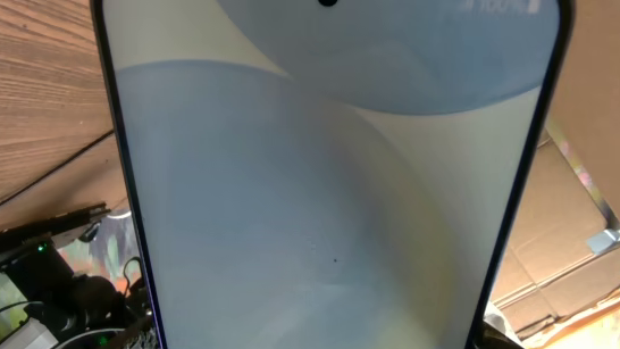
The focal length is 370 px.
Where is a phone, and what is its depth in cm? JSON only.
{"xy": [331, 119], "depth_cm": 6.3}
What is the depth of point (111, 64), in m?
0.061
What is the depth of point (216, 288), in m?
0.076
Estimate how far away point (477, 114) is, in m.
0.061
